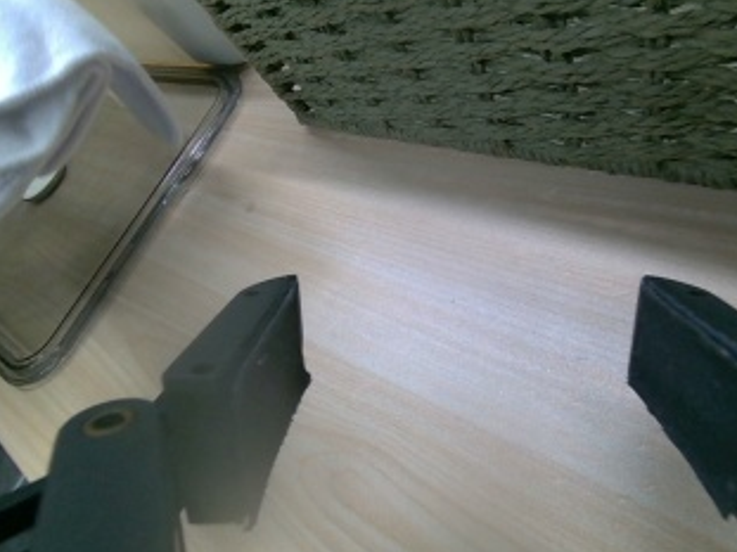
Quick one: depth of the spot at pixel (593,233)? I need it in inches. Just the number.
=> 6.1
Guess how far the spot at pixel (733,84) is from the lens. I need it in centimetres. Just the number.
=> 10.9
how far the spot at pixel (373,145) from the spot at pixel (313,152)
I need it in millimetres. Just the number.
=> 33
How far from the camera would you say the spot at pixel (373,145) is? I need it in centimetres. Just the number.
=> 22.4
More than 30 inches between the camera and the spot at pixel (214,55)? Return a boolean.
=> false
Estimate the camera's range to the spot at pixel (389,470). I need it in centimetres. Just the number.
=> 15.5
